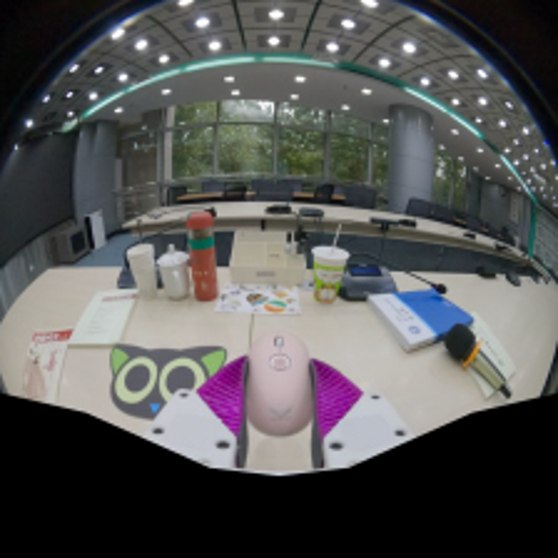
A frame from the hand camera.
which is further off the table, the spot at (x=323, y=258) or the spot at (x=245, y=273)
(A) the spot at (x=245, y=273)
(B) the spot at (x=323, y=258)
(B)
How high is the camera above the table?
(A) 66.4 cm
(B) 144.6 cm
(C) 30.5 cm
(C)
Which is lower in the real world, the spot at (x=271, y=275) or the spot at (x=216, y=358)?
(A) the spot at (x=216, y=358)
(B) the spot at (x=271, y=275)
(A)
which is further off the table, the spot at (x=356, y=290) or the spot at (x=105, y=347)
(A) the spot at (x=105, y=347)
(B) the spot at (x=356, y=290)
(B)
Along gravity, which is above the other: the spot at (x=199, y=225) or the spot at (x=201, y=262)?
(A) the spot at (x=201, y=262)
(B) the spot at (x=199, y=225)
(B)
